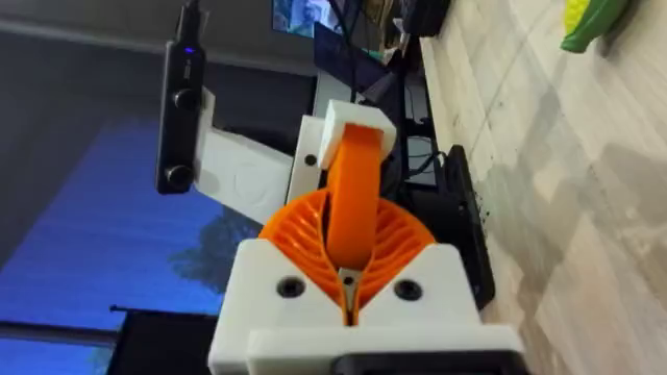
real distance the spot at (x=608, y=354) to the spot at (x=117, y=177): 2513 millimetres
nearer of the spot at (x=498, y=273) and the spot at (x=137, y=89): the spot at (x=498, y=273)
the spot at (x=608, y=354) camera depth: 218 millimetres
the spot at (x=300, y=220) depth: 154 millimetres
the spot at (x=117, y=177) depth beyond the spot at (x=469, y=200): 1842 millimetres
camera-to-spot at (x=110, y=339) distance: 1868 millimetres
